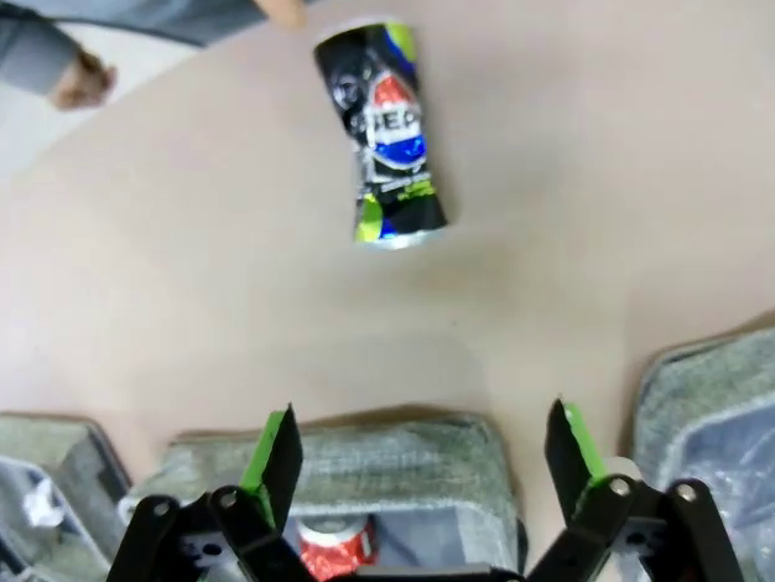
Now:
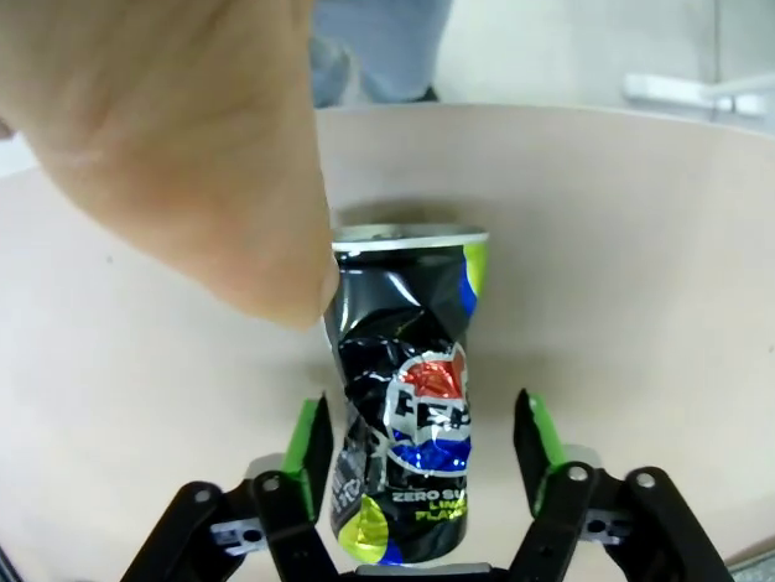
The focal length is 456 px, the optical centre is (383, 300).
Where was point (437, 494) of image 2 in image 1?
[409, 181]
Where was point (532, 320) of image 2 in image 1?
[469, 92]
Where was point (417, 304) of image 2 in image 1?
[366, 57]
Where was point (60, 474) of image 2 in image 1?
[165, 312]
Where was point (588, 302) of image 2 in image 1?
[505, 74]
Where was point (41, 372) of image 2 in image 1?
[153, 223]
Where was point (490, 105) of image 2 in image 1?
out of view
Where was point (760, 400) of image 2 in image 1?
[695, 142]
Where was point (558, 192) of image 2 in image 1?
[464, 14]
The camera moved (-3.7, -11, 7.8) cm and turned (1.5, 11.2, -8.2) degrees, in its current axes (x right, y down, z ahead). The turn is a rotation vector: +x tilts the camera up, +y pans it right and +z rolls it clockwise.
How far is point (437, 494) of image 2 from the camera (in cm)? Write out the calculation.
In image 1: (409, 181)
Lens distortion: too large to triangulate
Estimated depth ≈ 12.9 cm
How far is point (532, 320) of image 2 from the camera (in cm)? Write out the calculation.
In image 1: (469, 92)
Lens distortion: too large to triangulate
Estimated depth ≈ 15.8 cm
